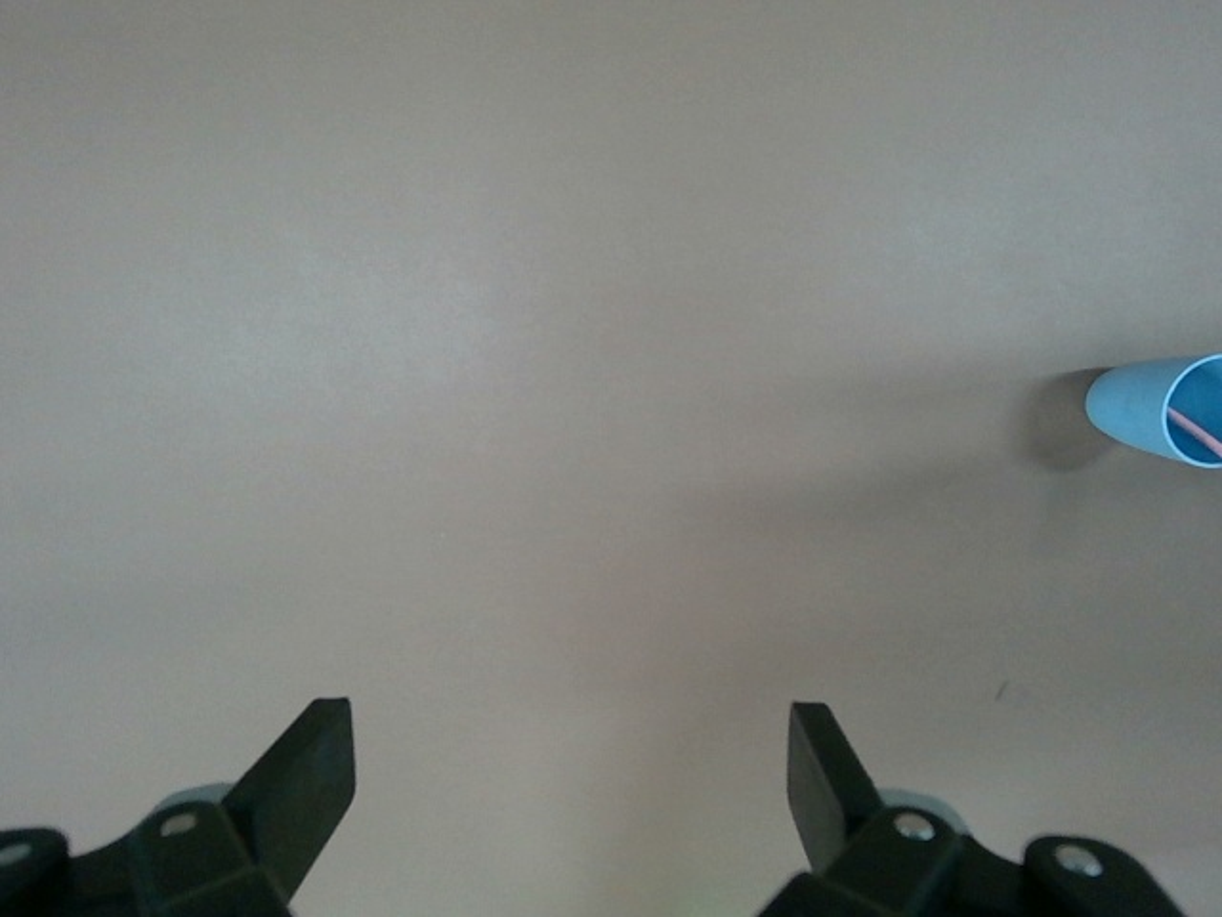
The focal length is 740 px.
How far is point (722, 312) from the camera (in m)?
0.588
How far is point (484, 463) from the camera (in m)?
0.605
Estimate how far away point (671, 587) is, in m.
0.624
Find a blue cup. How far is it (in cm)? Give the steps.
Position in the image: (1131, 400)
Opposite edges: (1154, 362), (1154, 453)
Apparent size = 453 − 362 = 91 px
True size ≈ 6.6 cm
Distance = focal length × true size / apparent size = 740 × 6.6 / 91 = 53.7 cm
